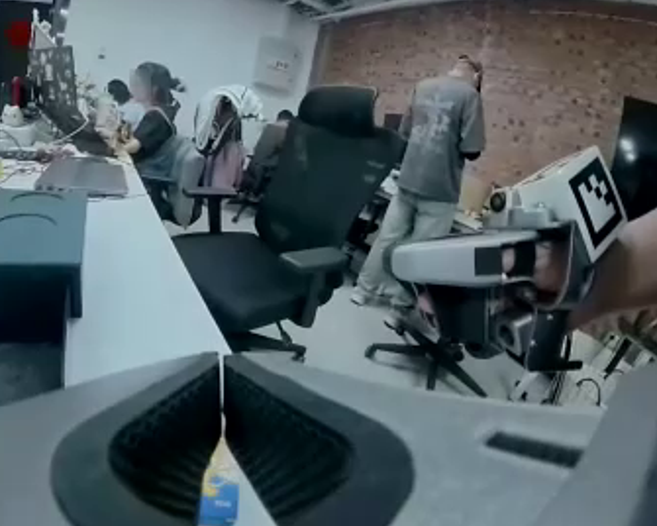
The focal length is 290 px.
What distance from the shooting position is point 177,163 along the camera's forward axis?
4.552 ft

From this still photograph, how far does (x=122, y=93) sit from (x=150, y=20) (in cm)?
135.6

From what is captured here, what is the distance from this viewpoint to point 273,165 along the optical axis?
9.699 feet

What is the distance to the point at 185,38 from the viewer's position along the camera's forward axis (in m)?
2.582

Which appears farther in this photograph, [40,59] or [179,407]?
[40,59]

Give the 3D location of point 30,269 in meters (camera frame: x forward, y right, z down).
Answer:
(0.182, -0.268, 0.019)

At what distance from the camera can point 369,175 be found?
0.982 metres

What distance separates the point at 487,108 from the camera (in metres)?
2.323

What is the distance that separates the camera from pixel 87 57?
1.969 metres

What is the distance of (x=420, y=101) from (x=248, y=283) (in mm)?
1484

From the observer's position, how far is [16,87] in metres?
0.572

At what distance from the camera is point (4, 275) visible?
165 mm

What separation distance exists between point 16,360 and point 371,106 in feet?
3.512

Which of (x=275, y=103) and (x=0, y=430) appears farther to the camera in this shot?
(x=275, y=103)

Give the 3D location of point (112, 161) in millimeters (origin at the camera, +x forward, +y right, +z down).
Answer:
(768, -713, -334)

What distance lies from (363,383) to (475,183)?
8.005 feet

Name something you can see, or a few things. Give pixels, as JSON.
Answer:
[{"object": "bandage box", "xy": [216, 503]}]

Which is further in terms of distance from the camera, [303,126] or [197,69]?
[197,69]
